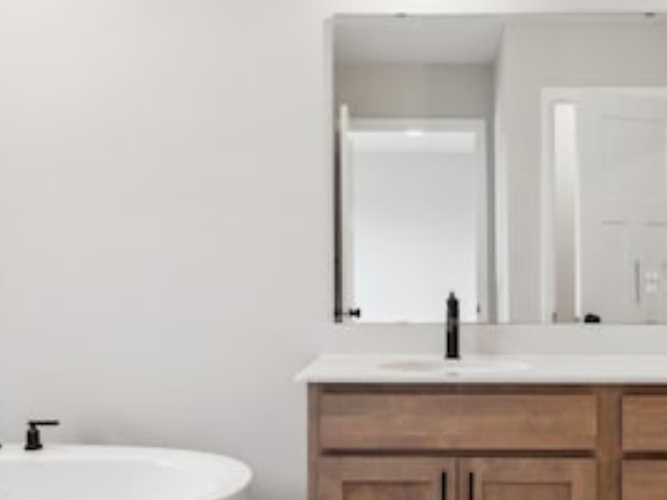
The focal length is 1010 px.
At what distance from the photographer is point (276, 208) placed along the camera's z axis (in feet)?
11.0

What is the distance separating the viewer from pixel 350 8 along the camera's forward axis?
3.32 meters

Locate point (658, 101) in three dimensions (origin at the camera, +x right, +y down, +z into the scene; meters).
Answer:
(1.05, -0.48, 3.23)

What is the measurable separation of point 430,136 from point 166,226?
3.00 feet

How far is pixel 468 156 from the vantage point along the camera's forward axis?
3.29 meters

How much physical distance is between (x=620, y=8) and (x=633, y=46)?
126mm

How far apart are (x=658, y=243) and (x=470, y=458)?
1044 millimetres

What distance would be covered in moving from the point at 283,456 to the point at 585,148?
55.3 inches

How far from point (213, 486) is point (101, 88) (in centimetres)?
141

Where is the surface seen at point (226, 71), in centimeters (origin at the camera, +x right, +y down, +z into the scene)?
(-34, -58, 336)

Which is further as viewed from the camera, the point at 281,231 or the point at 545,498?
the point at 281,231

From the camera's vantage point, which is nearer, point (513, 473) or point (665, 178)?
point (513, 473)

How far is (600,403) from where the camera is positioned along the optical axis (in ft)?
8.69

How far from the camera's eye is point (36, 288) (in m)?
3.41

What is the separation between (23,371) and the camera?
3.41 metres

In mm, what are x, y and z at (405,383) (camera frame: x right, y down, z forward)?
(196, 358, 2693)

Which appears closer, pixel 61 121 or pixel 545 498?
pixel 545 498

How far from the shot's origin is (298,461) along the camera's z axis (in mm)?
3321

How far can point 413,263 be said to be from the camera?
3295 millimetres

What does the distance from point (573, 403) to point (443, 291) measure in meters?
0.74

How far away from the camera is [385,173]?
10.9ft
